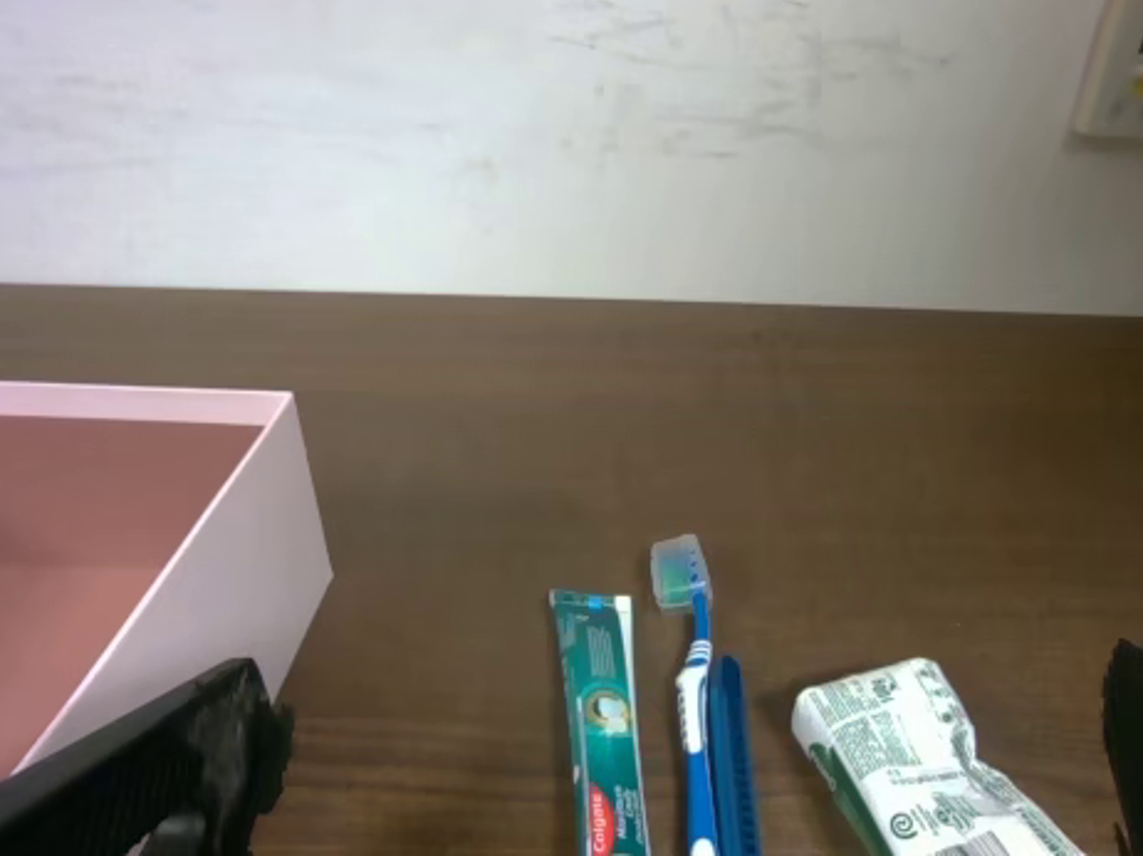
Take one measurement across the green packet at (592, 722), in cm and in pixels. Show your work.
Physical size ~ 2.2 cm
Opposite edges: (569, 724), (634, 719)
Size in the image = sqrt((634 - 569)**2 + (724 - 719)**2) = 65 px
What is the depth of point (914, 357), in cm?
56.2
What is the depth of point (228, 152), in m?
0.56
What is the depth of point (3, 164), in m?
0.56
